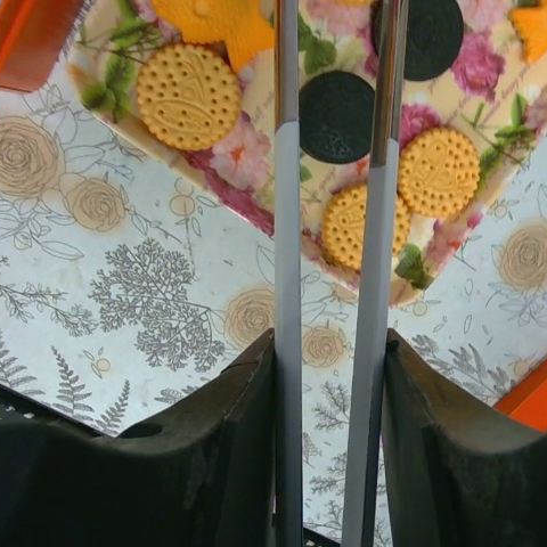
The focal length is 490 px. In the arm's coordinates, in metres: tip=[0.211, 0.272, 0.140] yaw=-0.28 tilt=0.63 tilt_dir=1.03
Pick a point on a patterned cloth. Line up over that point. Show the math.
Patterned cloth: at (46, 261)
Going straight down, the gripper lands at: (289, 249)
Error right in the image ~ -0.128 m
Error up in the image ~ 0.000 m
Image right, in the arm's axes = (cos(yaw), sin(yaw)) = (cos(-0.28), sin(-0.28)) = (0.961, -0.276)
Image up, in the arm's axes = (-sin(yaw), cos(yaw)) = (0.276, 0.961)
Move = error right * image right + error up * image up = -0.128 * (0.961, -0.276) + 0.000 * (0.276, 0.961) = (-0.123, 0.035) m
Goal = tip + move = (0.211, 0.272) + (-0.123, 0.035) = (0.088, 0.307) m
Distance to move = sqrt((-0.123)**2 + 0.035**2) = 0.128 m
Lined up to begin with (within 0.02 m)? 0.128 >= 0.02, so no
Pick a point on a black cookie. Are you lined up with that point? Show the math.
Black cookie: at (337, 91)
Going straight down, the gripper lands at: (289, 249)
Error right in the image ~ 0.024 m
Error up in the image ~ 0.082 m
Image right, in the arm's axes = (cos(yaw), sin(yaw)) = (cos(-0.28), sin(-0.28)) = (0.961, -0.276)
Image up, in the arm's axes = (-sin(yaw), cos(yaw)) = (0.276, 0.961)
Move = error right * image right + error up * image up = 0.024 * (0.961, -0.276) + 0.082 * (0.276, 0.961) = (0.046, 0.072) m
Goal = tip + move = (0.211, 0.272) + (0.046, 0.072) = (0.257, 0.344) m
Distance to move = sqrt(0.046**2 + 0.072**2) = 0.085 m
Lined up (within 0.02 m)? 0.085 >= 0.02, so no
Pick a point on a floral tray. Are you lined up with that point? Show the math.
Floral tray: at (498, 97)
Going straight down, the gripper lands at: (289, 249)
Error right in the image ~ 0.118 m
Error up in the image ~ 0.081 m
Image right, in the arm's axes = (cos(yaw), sin(yaw)) = (cos(-0.28), sin(-0.28)) = (0.961, -0.276)
Image up, in the arm's axes = (-sin(yaw), cos(yaw)) = (0.276, 0.961)
Move = error right * image right + error up * image up = 0.118 * (0.961, -0.276) + 0.081 * (0.276, 0.961) = (0.136, 0.045) m
Goal = tip + move = (0.211, 0.272) + (0.136, 0.045) = (0.347, 0.317) m
Distance to move = sqrt(0.136**2 + 0.045**2) = 0.143 m
Lined up (within 0.02 m)? 0.143 >= 0.02, so no
